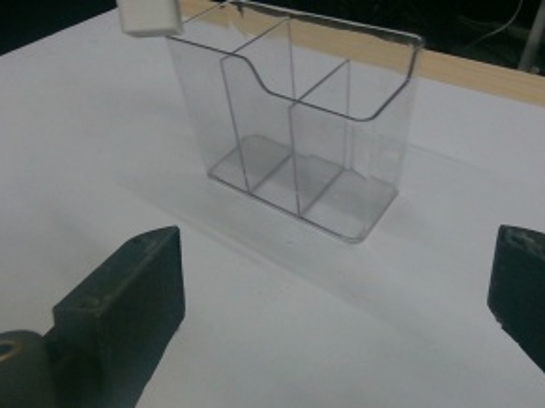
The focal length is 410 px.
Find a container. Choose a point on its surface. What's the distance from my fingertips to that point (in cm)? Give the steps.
Where the fingertips would meet: pixel (331, 247), depth ≈ 11.2 cm
Container: pixel (294, 79), depth ≈ 25.4 cm
Forward = object depth − fingertip depth = 25.4 − 11.2 = 14.2 cm
Right of the fingertips ≈ -1.1 cm
Down from the fingertips ≈ -9.7 cm
Total distance = √(forward² + right² + down²) = √(14.2² + (-1.1)² + (-9.7)²) = 17.2 cm
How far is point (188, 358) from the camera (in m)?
0.201
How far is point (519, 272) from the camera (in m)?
0.086
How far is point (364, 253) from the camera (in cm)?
23.8
